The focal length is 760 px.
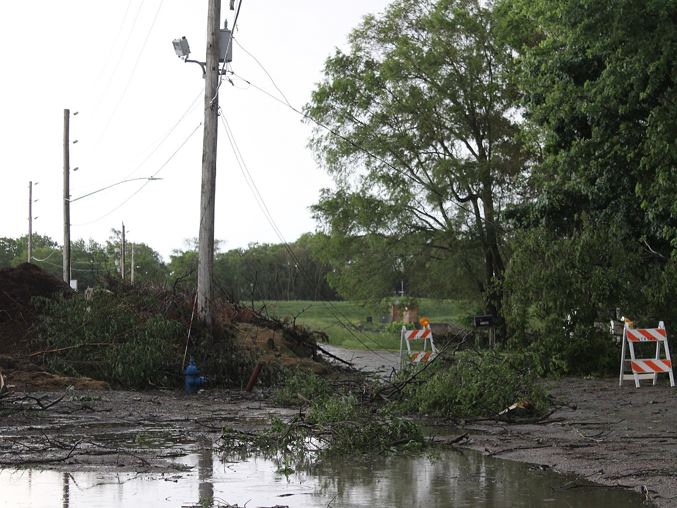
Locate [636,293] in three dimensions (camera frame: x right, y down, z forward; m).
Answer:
(6.86, 0.90, 17.39)

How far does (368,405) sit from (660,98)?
1099 centimetres

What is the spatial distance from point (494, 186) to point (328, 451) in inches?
970

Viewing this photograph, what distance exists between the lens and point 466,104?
31700mm

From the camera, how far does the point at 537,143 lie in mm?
22711

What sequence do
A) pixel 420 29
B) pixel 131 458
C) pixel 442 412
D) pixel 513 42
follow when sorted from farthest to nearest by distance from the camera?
pixel 420 29 > pixel 513 42 > pixel 442 412 > pixel 131 458

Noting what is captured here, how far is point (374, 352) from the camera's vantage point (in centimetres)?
3052

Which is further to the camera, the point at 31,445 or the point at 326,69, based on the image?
the point at 326,69

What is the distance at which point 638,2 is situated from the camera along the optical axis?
15.3 metres

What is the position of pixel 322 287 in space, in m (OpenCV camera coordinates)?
(-1.66, 3.44, 78.01)

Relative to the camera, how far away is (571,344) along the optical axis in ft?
59.0

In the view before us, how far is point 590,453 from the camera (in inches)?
310

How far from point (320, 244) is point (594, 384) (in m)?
19.5

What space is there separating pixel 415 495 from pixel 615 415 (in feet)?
20.4

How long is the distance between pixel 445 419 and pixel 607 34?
9893 millimetres

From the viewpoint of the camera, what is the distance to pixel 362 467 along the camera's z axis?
287 inches

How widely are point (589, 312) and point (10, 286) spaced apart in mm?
13741

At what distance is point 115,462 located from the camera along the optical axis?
7358mm

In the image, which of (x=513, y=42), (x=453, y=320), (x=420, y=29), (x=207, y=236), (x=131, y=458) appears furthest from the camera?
(x=453, y=320)

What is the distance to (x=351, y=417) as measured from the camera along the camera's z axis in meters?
8.51

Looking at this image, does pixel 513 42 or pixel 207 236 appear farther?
pixel 513 42

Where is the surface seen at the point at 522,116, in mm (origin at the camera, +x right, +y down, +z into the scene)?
(6362, -4734, 26099)

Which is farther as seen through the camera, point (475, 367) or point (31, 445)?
point (475, 367)
